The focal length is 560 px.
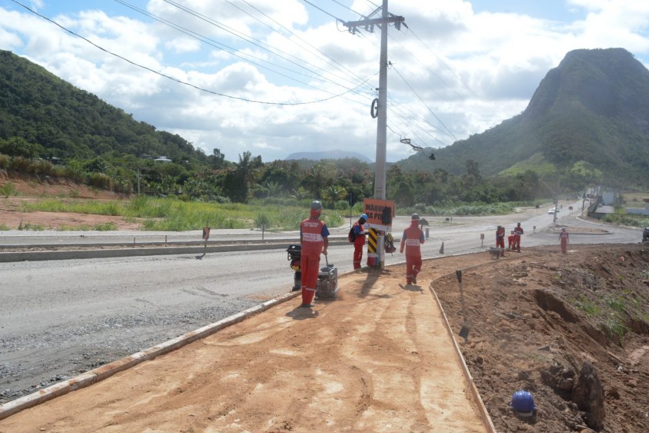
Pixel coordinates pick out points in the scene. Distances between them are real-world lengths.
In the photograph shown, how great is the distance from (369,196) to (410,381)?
7255cm

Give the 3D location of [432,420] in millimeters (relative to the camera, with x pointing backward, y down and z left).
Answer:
(-4863, 1777, -939)

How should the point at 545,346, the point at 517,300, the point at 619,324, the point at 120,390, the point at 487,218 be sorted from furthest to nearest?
the point at 487,218 → the point at 619,324 → the point at 517,300 → the point at 545,346 → the point at 120,390

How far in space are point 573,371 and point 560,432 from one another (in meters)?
2.34

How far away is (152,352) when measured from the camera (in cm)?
631

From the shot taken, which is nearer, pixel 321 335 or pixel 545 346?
pixel 321 335

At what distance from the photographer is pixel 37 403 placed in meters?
4.85

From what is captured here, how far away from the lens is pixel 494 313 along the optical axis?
11366 millimetres

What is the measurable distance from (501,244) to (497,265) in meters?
6.37

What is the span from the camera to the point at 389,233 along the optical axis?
1611 cm

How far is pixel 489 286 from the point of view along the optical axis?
14322mm

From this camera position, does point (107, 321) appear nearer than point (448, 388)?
No

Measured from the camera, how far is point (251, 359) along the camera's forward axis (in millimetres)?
6248

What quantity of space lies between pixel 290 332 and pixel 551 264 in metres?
17.2

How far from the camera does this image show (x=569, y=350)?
10.8m

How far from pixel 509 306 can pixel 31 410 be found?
10320mm

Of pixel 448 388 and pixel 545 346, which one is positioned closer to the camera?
pixel 448 388

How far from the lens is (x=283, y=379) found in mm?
5627

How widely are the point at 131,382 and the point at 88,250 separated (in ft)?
38.3

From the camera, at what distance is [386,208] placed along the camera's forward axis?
15.6 meters

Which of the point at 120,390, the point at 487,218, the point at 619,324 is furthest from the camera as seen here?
the point at 487,218

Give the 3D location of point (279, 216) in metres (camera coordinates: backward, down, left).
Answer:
(-41.75, -0.02, 3.33)

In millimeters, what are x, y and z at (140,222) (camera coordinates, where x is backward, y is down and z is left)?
(-33073, 331, 10879)
